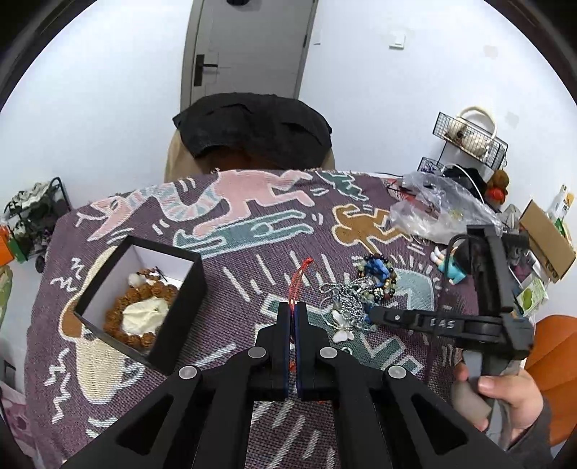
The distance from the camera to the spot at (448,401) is 0.171 meters.
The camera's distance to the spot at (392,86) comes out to 0.776 meters.
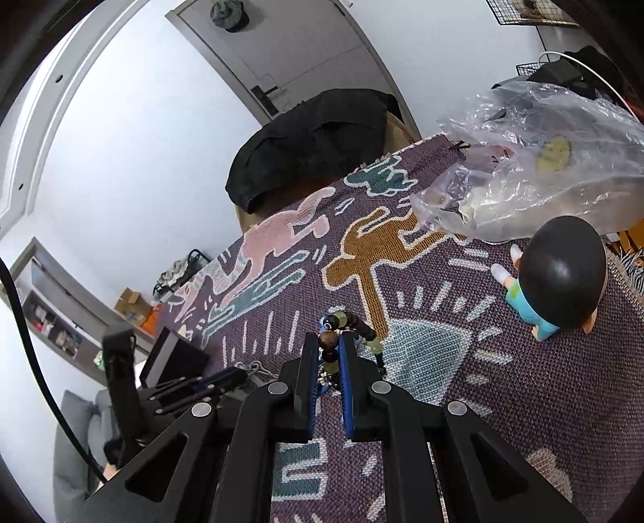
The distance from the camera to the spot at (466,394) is 0.141 meters.
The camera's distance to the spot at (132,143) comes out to 1.177 meters.
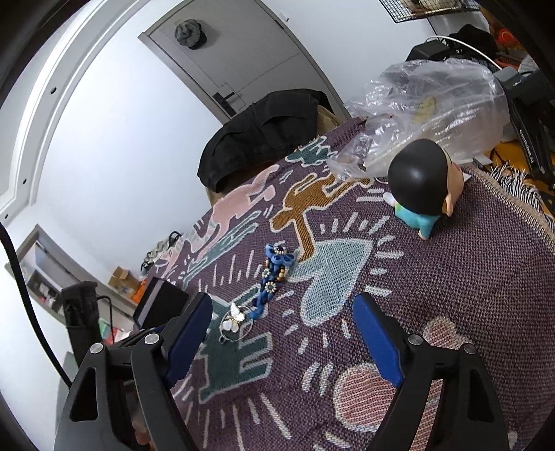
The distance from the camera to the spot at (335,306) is 0.194 meters.
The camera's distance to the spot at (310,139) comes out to 0.566 meters.
